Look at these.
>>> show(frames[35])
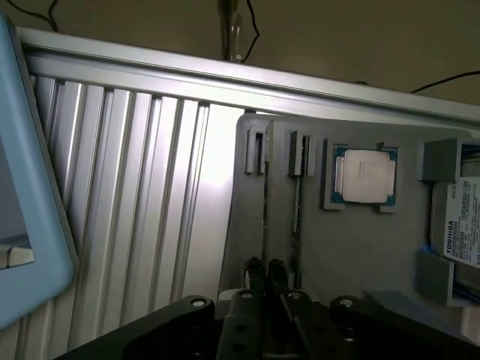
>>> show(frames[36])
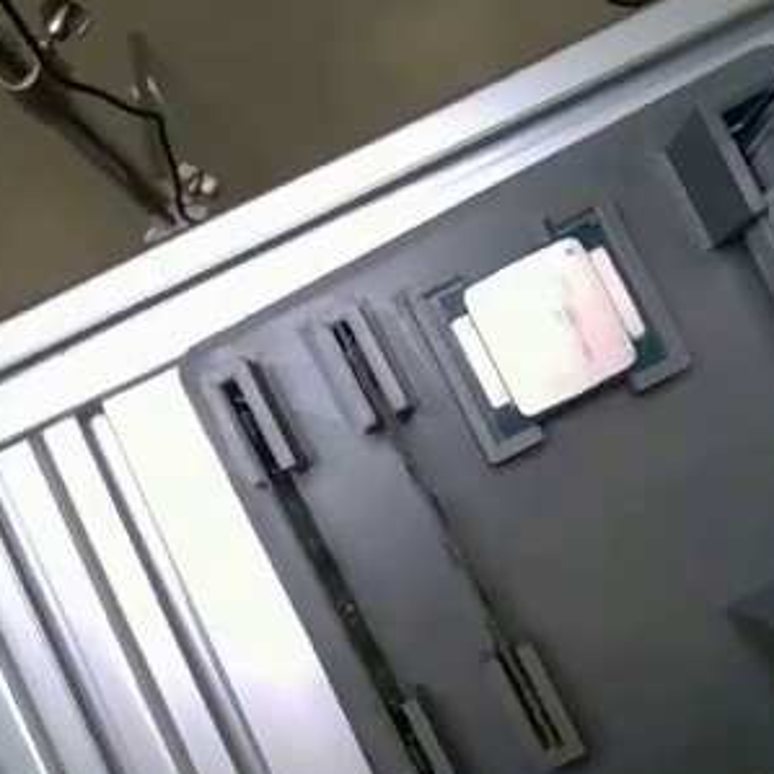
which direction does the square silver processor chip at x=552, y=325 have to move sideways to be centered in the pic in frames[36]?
Left.

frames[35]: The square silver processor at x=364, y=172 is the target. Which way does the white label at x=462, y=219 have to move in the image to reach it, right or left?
Left.

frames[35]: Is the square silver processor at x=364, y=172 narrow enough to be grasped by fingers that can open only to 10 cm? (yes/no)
Yes.

